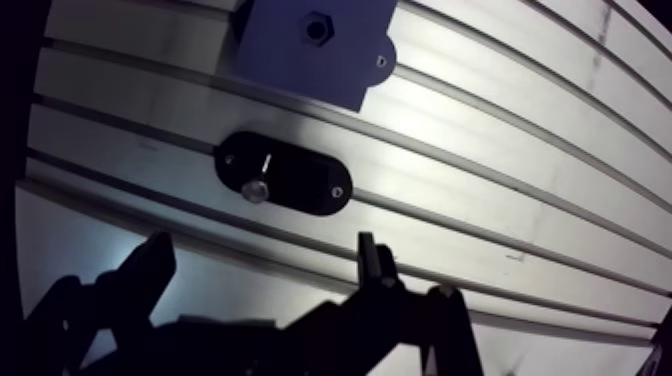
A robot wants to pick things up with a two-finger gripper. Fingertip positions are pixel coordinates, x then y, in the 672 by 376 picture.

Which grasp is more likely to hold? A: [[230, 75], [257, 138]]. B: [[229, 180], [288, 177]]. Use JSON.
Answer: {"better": "B", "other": "misses"}

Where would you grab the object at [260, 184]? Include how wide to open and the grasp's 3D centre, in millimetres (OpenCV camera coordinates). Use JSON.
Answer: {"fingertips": [[235, 168], [284, 188]], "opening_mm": 38, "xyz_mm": [-50, -14, 263]}

